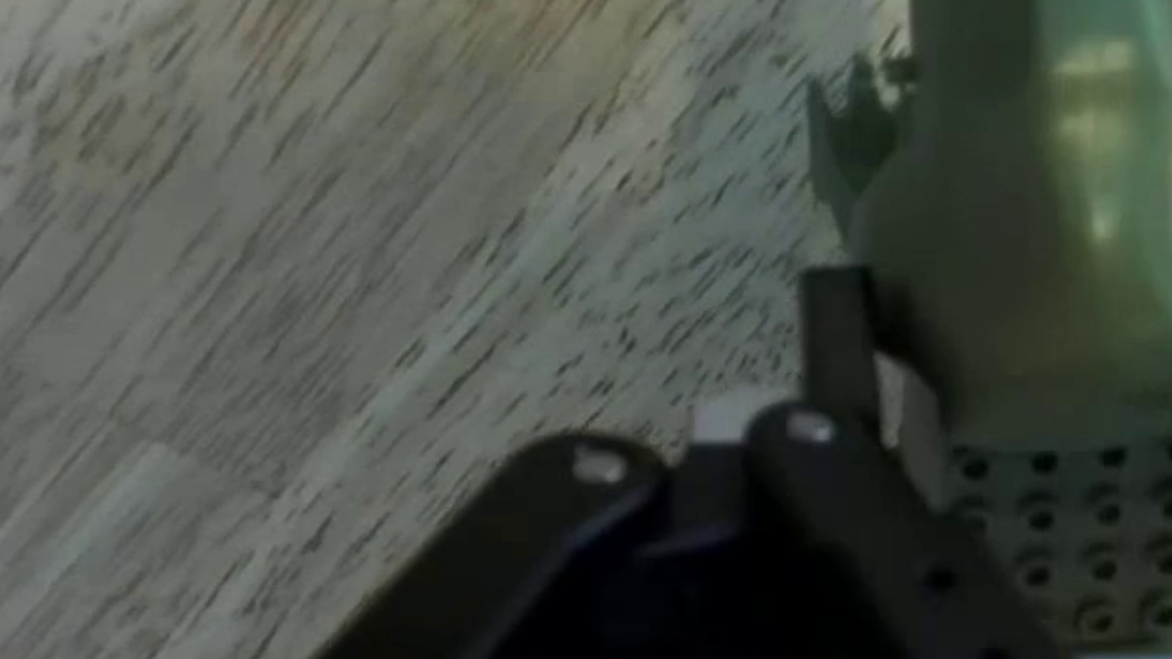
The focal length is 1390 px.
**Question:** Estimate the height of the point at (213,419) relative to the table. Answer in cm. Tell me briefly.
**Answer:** It's 0.0 cm up.

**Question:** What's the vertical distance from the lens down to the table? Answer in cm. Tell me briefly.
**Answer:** The camera is at 20.9 cm.

